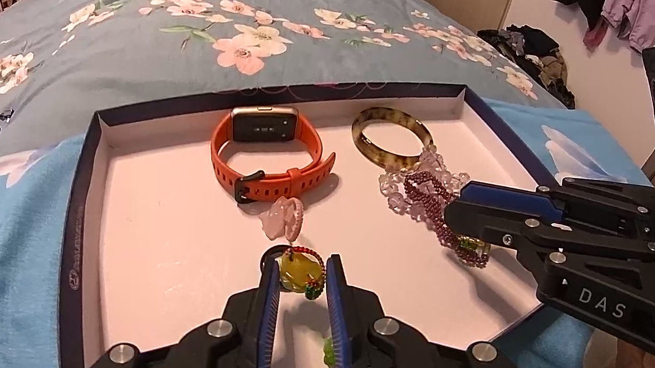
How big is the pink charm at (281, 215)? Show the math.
True span ≈ 2.0 cm
Endpoints: (279, 236), (283, 196)
Apparent span = √((283 - 279)² + (236 - 196)²) = 40 px
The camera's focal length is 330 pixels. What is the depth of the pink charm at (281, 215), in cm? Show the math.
Distance from the camera = focal length × true span / apparent span = 330 × 2.0 / 40 = 16.5 cm
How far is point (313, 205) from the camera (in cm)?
18.1
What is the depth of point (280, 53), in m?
0.431
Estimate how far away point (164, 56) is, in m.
0.369
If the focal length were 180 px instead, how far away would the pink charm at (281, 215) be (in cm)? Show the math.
Distance from the camera = focal length × true span / apparent span = 180 × 2.0 / 40 = 9.0 cm
